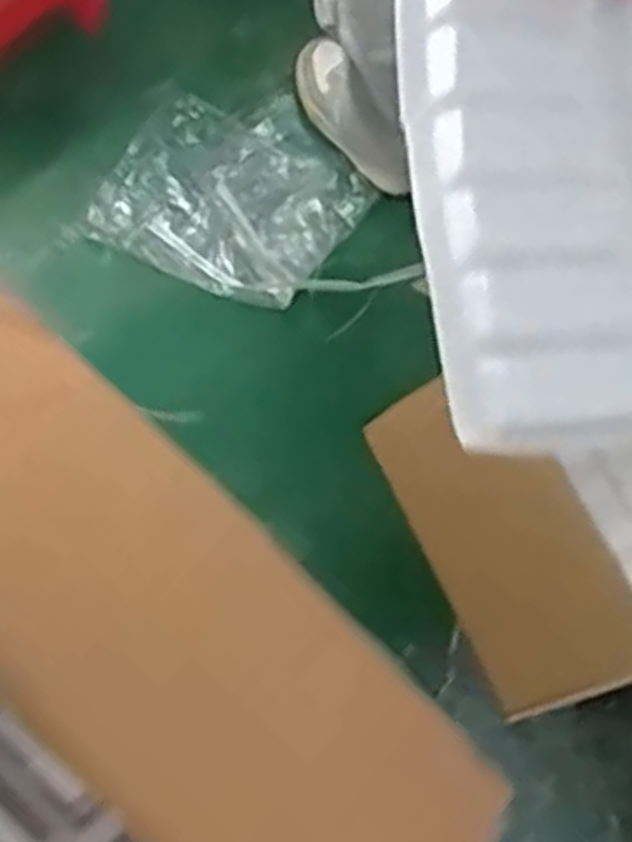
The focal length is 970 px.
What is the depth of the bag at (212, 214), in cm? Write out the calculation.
Edges: (294, 95), (157, 270)
Actual size ≈ 32.6 cm
Apparent size = sqrt((294 - 157)^2 + (270 - 95)^2) = 222 px
Depth = focal length * actual size / apparent size = 970 * 32.6 / 222 = 142.4 cm
